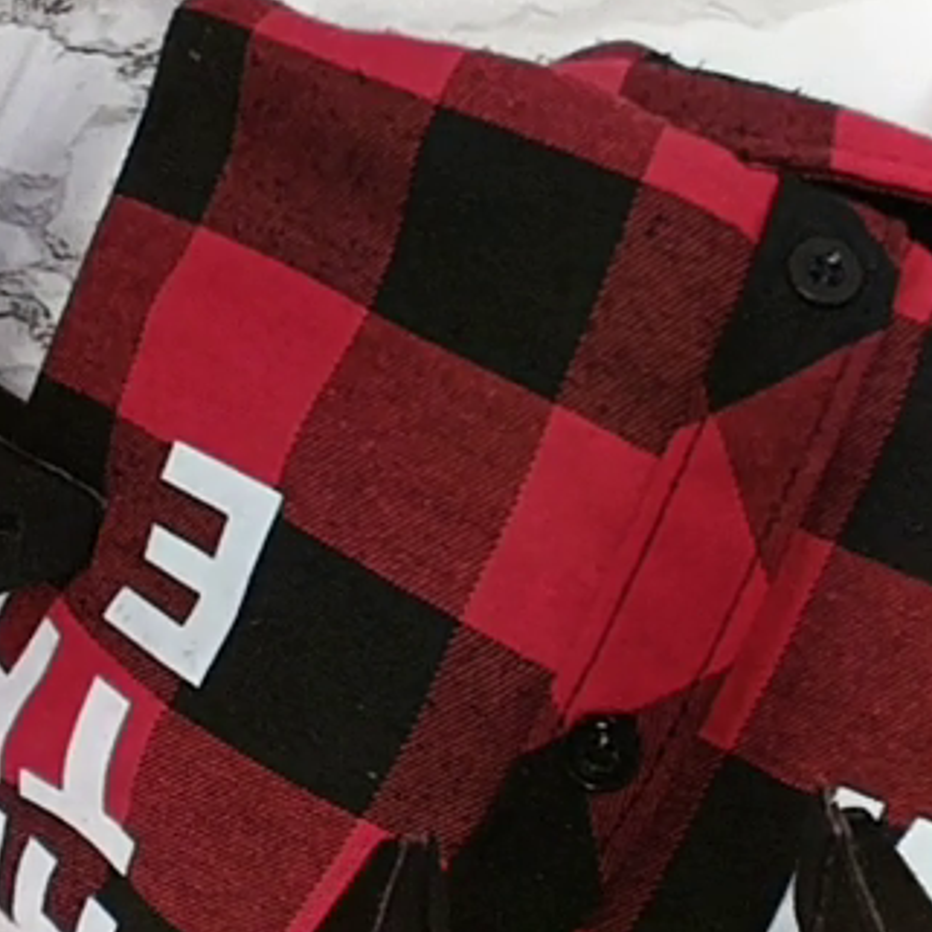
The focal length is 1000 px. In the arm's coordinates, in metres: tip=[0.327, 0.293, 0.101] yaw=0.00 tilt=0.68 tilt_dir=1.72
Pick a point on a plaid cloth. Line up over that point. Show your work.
Plaid cloth: pixel (619, 448)
Going straight down, the gripper lands at: (638, 782)
Offset right in the picture ≈ -0.001 m
Offset up in the picture ≈ 0.053 m
Picture right, in the arm's axes = (cos(yaw), sin(yaw)) = (cos(0.00), sin(0.00)) = (1.000, 0.000)
Picture up, in the arm's axes = (-sin(yaw), cos(yaw)) = (0.000, 1.000)
Move = offset right × picture right + offset up × picture up = -0.001 × (1.000, 0.000) + 0.053 × (0.000, 1.000) = (-0.001, 0.053) m
Target = tip + move = (0.327, 0.293) + (-0.001, 0.053) = (0.326, 0.346) m
Distance to move = √((-0.001)² + 0.053²) = 0.053 m
Lined up already (within 0.02 m)? 0.053 ≥ 0.02, so no
